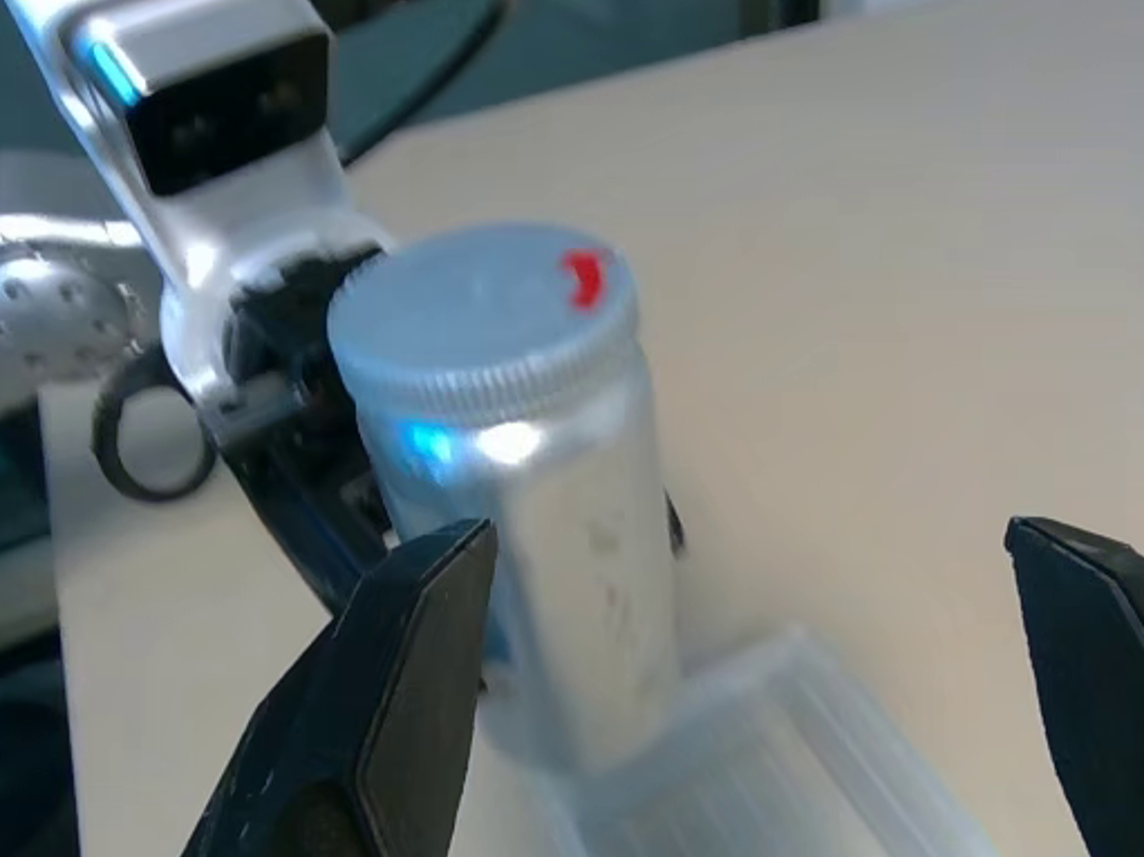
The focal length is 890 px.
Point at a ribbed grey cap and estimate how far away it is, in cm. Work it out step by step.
Pixel: (475, 325)
Edges: (337, 362), (633, 288)
Apparent size = sqrt((633 - 337)^2 + (362 - 288)^2) = 305 px
Physical size ≈ 5.0 cm
Distance = focal length * physical size / apparent size = 890 * 5.0 / 305 = 14.6 cm
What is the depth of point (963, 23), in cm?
82.7
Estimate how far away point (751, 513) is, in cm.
39.4
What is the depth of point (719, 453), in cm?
42.2
